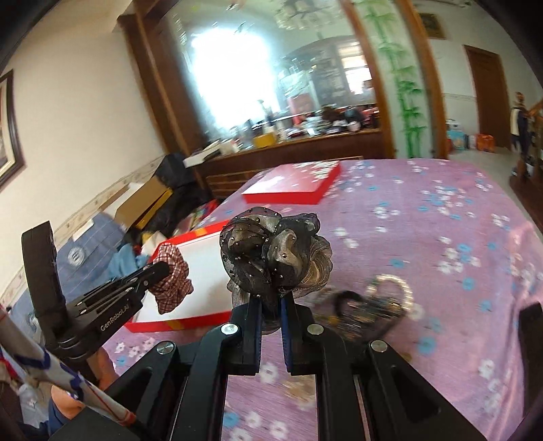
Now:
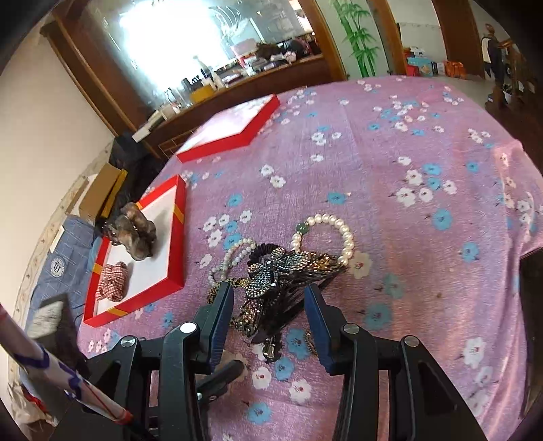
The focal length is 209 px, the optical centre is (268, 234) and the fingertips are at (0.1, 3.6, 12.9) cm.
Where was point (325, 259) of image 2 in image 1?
[393, 306]
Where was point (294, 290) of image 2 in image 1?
[370, 326]
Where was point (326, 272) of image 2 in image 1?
[393, 315]
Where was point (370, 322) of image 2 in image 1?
[421, 348]
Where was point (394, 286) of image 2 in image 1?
[437, 326]
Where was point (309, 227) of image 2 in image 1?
[379, 282]
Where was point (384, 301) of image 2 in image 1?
[430, 335]
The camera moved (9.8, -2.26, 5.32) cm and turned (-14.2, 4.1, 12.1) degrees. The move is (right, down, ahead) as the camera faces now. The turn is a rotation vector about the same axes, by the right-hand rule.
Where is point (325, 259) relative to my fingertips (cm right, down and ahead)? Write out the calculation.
Same point in image 1: (393, 306)
Lens distortion: too large to triangulate
Depth by eye ~ 15.9 cm
Right of the camera ~ 4.5 cm
Down from the camera ~ 2.0 cm
From the fingertips = (right, down, depth) - fingertips = (4.5, 2.0, 15.9) - (0.1, 3.6, 12.9) = (4.4, -1.6, 3.0) cm
Would the fingertips close on that exact spot? no
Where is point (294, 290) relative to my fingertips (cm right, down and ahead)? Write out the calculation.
Same point in image 1: (370, 326)
Lens distortion: too large to triangulate
Depth by eye ~ 15.5 cm
Right of the camera ~ 2.0 cm
Down from the camera ~ 4.3 cm
From the fingertips = (right, down, depth) - fingertips = (2.0, 4.3, 15.5) - (0.1, 3.6, 12.9) = (1.9, 0.7, 2.6) cm
Would the fingertips close on that exact spot? no
